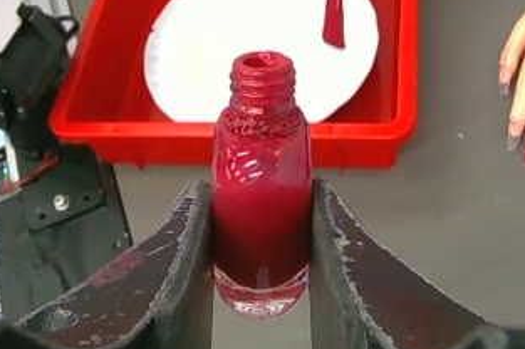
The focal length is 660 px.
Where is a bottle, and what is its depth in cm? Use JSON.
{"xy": [262, 166], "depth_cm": 12.0}
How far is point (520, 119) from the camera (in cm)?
53.0
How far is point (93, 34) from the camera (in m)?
0.583
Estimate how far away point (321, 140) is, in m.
0.485
